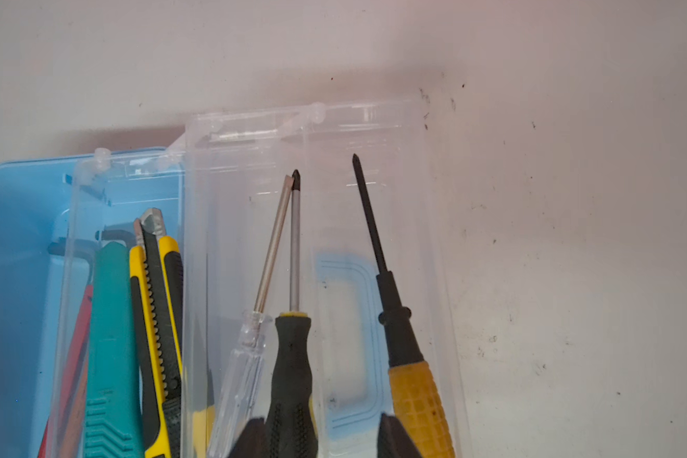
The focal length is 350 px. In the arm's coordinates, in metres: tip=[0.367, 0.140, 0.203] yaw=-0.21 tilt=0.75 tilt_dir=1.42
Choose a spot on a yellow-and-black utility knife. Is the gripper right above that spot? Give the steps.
Yellow-and-black utility knife: pixel (154, 259)
Spot straight below the gripper: (327, 375)
Gap right in the image: about -0.106 m
Gap up in the image: about 0.072 m
Image right, in the arm's axes = (cos(yaw), sin(yaw)) = (cos(-0.21), sin(-0.21)) = (0.978, -0.208)
Image up, in the arm's axes = (-sin(yaw), cos(yaw)) = (0.208, 0.978)
Move = gap right * image right + gap up * image up = -0.106 * (0.978, -0.208) + 0.072 * (0.208, 0.978) = (-0.089, 0.092) m
New position = tip + move = (0.367, 0.140) + (-0.089, 0.092) = (0.278, 0.232) m
Length of the move = sqrt((-0.089)^2 + 0.092^2) = 0.128 m
Lined up (within 0.02 m)? 0.128 >= 0.02, so no
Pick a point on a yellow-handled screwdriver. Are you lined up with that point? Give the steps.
Yellow-handled screwdriver: pixel (417, 406)
Spot straight below the gripper: (327, 375)
Gap right in the image: about 0.043 m
Gap up in the image: about -0.003 m
Image right, in the arm's axes = (cos(yaw), sin(yaw)) = (cos(-0.21), sin(-0.21)) = (0.978, -0.208)
Image up, in the arm's axes = (-sin(yaw), cos(yaw)) = (0.208, 0.978)
Move = gap right * image right + gap up * image up = 0.043 * (0.978, -0.208) + (-0.003) * (0.208, 0.978) = (0.041, -0.012) m
New position = tip + move = (0.367, 0.140) + (0.041, -0.012) = (0.408, 0.128) m
Length of the move = sqrt(0.041^2 + (-0.012)^2) = 0.043 m
Lined up (within 0.02 m)? 0.043 >= 0.02, so no
